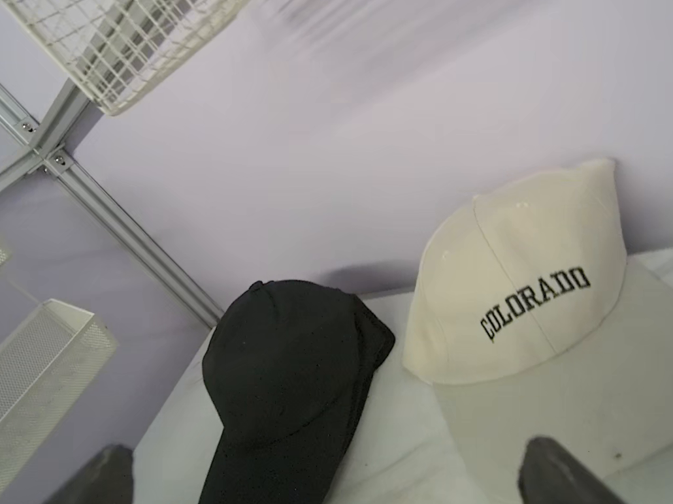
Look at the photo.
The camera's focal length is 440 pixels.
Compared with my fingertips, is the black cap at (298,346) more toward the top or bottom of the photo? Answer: top
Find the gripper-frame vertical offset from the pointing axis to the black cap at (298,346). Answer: 18.2 centimeters down
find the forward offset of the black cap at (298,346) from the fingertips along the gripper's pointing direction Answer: 23.5 centimeters
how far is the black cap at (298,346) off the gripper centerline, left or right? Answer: 2.5 centimeters to the left
